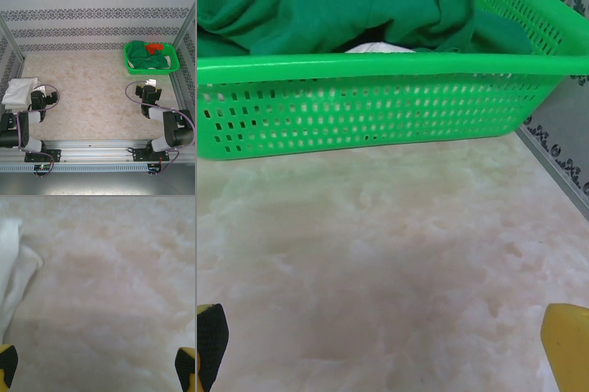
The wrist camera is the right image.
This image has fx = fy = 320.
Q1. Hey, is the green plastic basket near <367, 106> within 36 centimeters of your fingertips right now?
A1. yes

